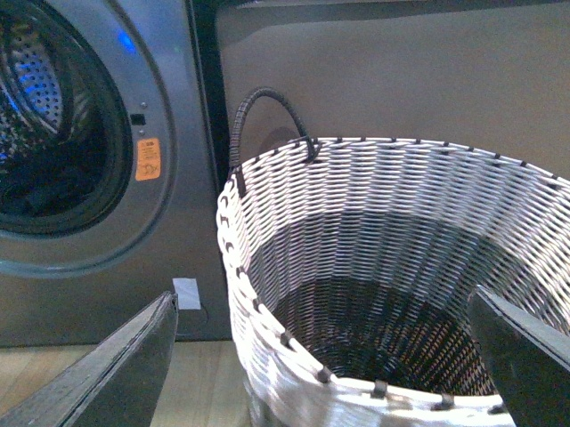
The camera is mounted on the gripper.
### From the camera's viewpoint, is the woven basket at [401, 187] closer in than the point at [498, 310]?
nope

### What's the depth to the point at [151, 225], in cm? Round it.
Roughly 52 cm.

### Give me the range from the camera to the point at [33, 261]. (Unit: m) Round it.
Maybe 0.56 m.

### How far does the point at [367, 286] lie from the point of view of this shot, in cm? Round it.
I'd say 55 cm.

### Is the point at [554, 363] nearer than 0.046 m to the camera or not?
nope

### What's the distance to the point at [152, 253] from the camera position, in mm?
Approximately 539 mm.

